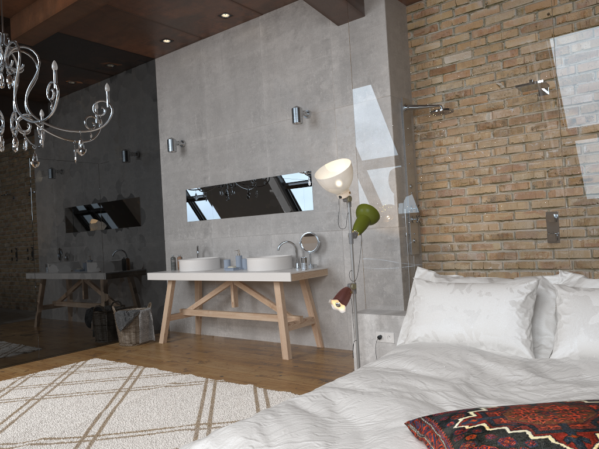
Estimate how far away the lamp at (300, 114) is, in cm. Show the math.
Opposite edges: (291, 114), (310, 114)
Real span ≈ 17.6 cm
Apparent span = 310 − 291 = 19 px
Focal length ≈ 520 px
Distance from the camera = focal length × real span ÷ apparent span = 520 × 17.6 ÷ 19 = 481.7 cm
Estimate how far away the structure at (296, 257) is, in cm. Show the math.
Opposite edges: (277, 246), (299, 269)
Real span ≈ 30.4 cm
Apparent span = √((299 − 277)² + (269 − 246)²) = 32 px
Distance from the camera = focal length × real span ÷ apparent span = 520 × 30.4 ÷ 32 = 494.0 cm
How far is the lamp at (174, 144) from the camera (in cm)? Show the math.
Opposite edges: (167, 144), (185, 144)
Real span ≈ 21.5 cm
Apparent span = 185 − 167 = 18 px
Distance from the camera = focal length × real span ÷ apparent span = 520 × 21.5 ÷ 18 = 621.1 cm
